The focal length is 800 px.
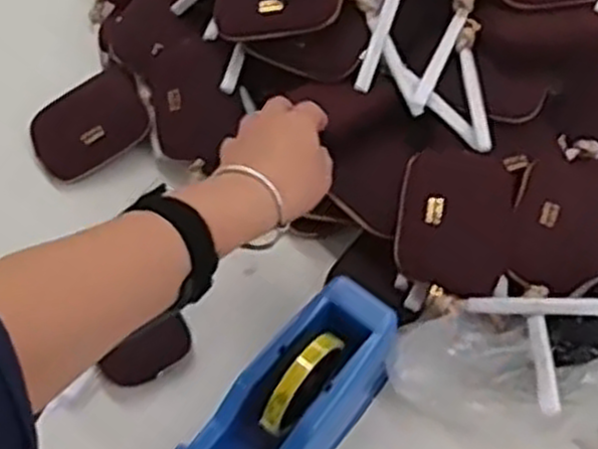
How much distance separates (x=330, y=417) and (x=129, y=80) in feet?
1.298

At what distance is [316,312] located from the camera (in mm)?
622

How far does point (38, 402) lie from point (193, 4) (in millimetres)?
493

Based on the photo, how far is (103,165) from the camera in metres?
0.768

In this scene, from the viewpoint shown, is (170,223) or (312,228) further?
(312,228)

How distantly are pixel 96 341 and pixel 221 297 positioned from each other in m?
0.296

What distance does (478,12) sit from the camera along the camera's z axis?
737 millimetres

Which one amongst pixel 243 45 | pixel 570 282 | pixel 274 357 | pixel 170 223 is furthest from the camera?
pixel 243 45

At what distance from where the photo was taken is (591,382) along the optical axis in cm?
64.8

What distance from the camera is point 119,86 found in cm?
79.0

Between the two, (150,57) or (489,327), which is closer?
(489,327)

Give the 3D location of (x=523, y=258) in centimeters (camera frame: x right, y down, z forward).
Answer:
(17.7, 2.6, 68.0)

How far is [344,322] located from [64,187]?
0.320 meters

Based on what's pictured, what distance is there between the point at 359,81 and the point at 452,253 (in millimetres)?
167

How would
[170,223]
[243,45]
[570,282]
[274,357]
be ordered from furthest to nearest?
1. [243,45]
2. [570,282]
3. [274,357]
4. [170,223]

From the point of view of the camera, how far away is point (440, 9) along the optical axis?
747 mm

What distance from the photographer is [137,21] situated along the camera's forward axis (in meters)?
0.799

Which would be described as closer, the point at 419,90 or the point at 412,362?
the point at 412,362

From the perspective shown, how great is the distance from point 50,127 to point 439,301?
1.343ft

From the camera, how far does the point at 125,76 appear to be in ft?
2.612

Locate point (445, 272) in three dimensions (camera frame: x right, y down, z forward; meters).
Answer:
(0.115, 0.038, 0.665)

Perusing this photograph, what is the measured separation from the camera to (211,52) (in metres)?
0.766

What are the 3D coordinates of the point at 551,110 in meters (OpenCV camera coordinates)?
(0.226, -0.104, 0.765)
